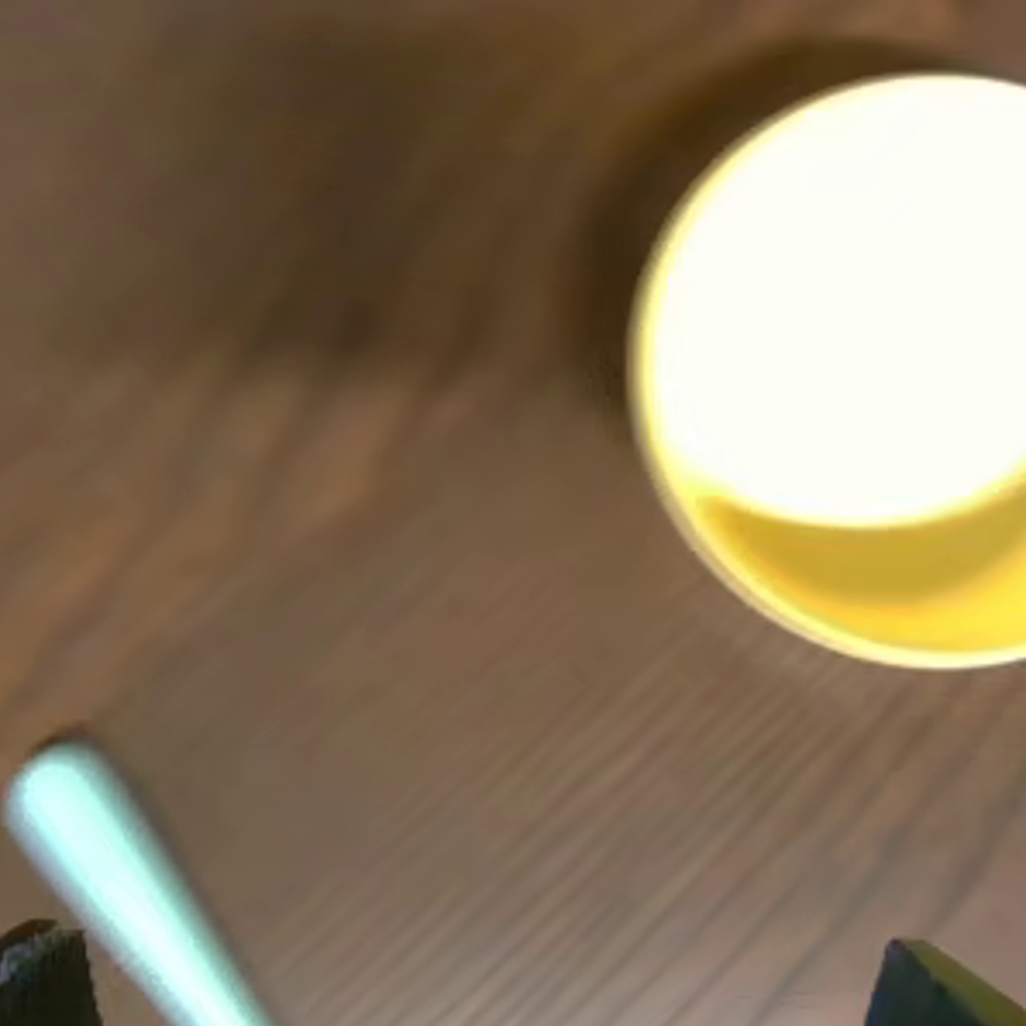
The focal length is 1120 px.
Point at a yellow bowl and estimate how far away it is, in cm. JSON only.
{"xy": [945, 346], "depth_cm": 26.6}
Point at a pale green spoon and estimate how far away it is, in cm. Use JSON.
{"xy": [80, 838], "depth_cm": 27.0}
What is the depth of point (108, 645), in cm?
27.7
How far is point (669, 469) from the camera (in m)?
0.249
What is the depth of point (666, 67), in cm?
27.9
